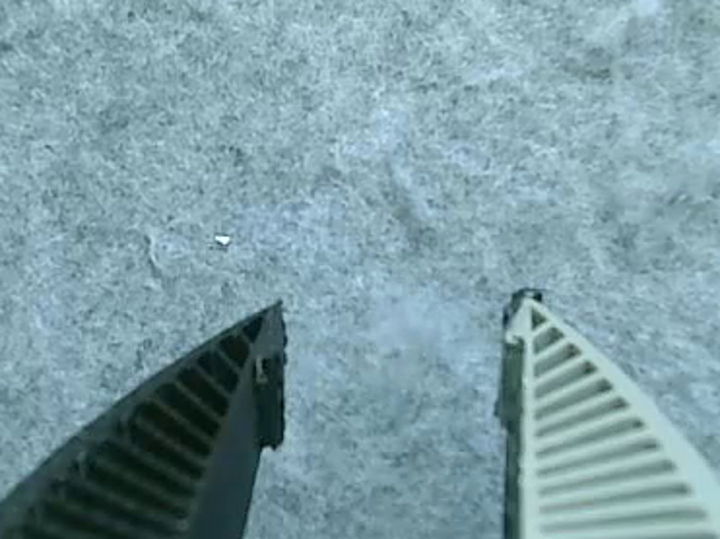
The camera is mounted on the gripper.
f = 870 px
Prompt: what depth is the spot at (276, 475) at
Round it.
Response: 16 centimetres

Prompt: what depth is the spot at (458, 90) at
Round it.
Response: 15 centimetres

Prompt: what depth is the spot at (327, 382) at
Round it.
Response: 16 centimetres

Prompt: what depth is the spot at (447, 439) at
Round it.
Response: 15 centimetres

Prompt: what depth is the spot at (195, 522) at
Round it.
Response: 9 centimetres

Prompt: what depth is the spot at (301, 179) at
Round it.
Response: 16 centimetres

